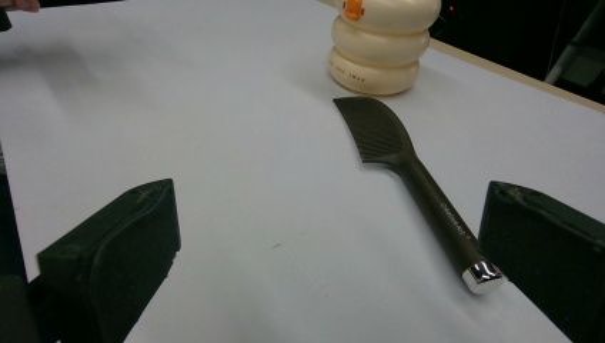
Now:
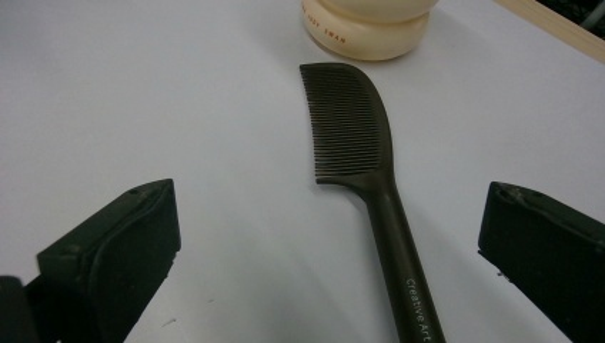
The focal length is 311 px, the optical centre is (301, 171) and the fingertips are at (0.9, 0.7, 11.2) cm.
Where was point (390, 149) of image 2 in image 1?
[409, 140]
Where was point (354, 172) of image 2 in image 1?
[387, 153]
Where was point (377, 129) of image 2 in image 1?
[397, 129]
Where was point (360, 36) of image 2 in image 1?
[374, 76]
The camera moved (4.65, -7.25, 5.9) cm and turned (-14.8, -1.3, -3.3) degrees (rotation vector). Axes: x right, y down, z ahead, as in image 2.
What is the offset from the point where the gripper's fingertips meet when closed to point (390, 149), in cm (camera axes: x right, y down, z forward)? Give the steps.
In image 1: (409, 140)
Lens distortion: small
With the camera's turn undone = (409, 140) rotated by (14.8, 1.3, 3.3) degrees = (428, 61)
Disparity in y = 61 - 149 = -88 px
Pixels from centre = 61 - 171 = -110 px
Depth = (focal length * move down - pixels from centre * move ahead) / disparity = (311 * (-7.25) - (-110) * 5.9) / (-88) = (-2254.75 - (-649)) / (-88) = -1605.75 / (-88) = 18.2 cm
Right of the camera = (x - centre x) * depth / focal length = (390 - 301) * 18.2 / 311 = 5.2 cm
Down from the camera = (y - centre y) * depth / focal length = (149 - 171) * 18.2 / 311 = -1.3 cm
From the fingertips = (right, down, depth) - fingertips = (5.2, -1.3, 18.2) - (0.9, 0.7, 11.2) = (4.3, -2.0, 7.0) cm
If I closed now, would that point be between the fingertips? no
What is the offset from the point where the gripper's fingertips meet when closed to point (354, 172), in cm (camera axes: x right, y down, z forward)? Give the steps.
In image 1: (387, 153)
Lens distortion: small
With the camera's turn undone = (387, 153) rotated by (14.8, 1.3, 3.3) degrees = (402, 75)
Disparity in y = 75 - 172 = -97 px
Pixels from centre = 75 - 171 = -96 px
Depth = (focal length * move down - pixels from centre * move ahead) / disparity = (311 * (-7.25) - (-96) * 5.9) / (-97) = (-2254.75 - (-566.4)) / (-97) = -1688.35 / (-97) = 17.4 cm
Right of the camera = (x - centre x) * depth / focal length = (354 - 301) * 17.4 / 311 = 3.0 cm
Down from the camera = (y - centre y) * depth / focal length = (172 - 171) * 17.4 / 311 = 0.1 cm
From the fingertips = (right, down, depth) - fingertips = (3.0, 0.1, 17.4) - (0.9, 0.7, 11.2) = (2.1, -0.6, 6.2) cm
If I closed now, would that point be between the fingertips? no
